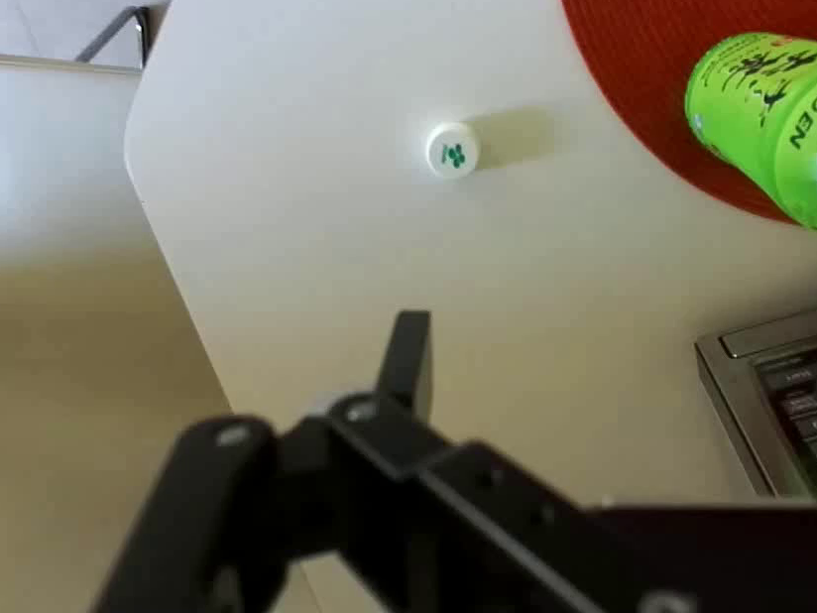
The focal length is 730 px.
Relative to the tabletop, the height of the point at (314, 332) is 0 cm.
